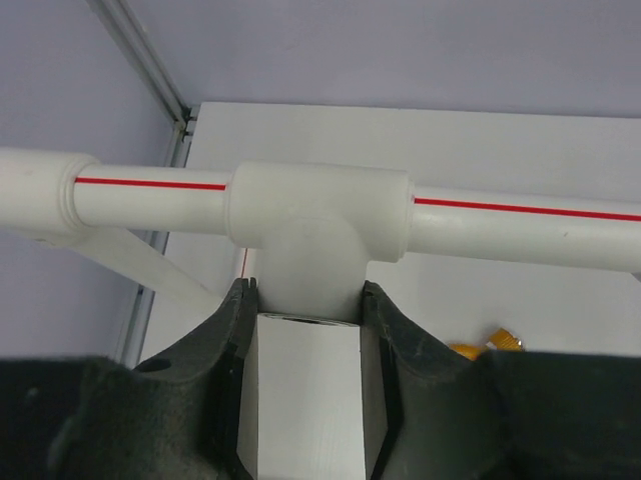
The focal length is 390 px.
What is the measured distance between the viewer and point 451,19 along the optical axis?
465mm

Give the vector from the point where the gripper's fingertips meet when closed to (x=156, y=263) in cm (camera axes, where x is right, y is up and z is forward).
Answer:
(-10.7, 0.4, 11.3)

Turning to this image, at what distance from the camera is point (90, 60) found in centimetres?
46.6

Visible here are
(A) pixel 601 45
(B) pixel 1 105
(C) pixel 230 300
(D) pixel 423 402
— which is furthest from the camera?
(A) pixel 601 45

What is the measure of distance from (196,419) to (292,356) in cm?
45.5

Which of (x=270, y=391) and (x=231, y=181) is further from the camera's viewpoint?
(x=270, y=391)

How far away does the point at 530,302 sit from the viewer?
50.1cm

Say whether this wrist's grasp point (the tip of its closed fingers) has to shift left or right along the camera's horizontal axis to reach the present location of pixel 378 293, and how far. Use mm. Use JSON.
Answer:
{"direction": "right", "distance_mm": 21}

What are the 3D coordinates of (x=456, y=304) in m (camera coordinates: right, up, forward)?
(0.174, -0.081, 0.507)

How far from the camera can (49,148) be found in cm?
41.8

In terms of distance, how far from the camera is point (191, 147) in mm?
618

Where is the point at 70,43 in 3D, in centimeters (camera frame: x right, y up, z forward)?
(-28.1, 22.3, 43.5)

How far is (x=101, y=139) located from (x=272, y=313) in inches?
18.89

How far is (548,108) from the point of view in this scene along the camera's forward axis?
58.6cm

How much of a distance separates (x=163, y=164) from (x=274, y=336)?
13.88 inches

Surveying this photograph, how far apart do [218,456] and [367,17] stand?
0.52 m

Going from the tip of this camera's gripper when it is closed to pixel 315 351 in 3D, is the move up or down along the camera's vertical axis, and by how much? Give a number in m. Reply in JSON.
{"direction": "down", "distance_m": 0.120}

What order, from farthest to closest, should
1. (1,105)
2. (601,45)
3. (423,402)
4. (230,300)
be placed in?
(601,45), (1,105), (230,300), (423,402)

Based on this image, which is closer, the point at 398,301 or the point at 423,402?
the point at 423,402

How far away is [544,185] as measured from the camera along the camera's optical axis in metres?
0.56

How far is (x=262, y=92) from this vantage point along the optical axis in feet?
2.03

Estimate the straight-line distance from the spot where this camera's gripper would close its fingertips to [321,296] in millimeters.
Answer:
24

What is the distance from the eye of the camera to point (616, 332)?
482 mm

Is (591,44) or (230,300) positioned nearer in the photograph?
(230,300)

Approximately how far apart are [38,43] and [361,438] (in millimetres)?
551

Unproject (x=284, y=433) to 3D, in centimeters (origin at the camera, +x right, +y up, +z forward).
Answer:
(-4.4, -22.9, 46.8)

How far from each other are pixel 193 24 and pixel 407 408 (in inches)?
22.52
